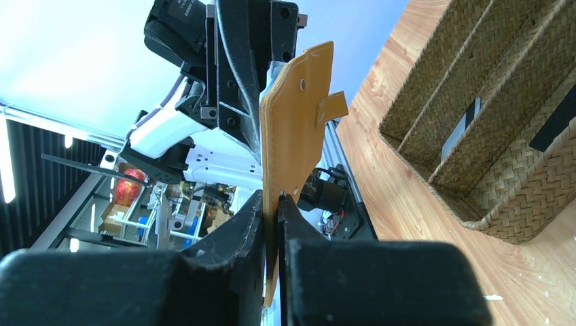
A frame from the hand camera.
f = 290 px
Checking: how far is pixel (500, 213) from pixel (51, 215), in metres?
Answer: 4.802
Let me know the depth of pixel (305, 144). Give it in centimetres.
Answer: 16.4
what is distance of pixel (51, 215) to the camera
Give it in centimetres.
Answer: 375.3
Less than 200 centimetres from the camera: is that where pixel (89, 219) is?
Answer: No
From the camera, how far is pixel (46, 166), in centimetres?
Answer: 338.5
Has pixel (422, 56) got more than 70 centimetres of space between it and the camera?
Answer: No
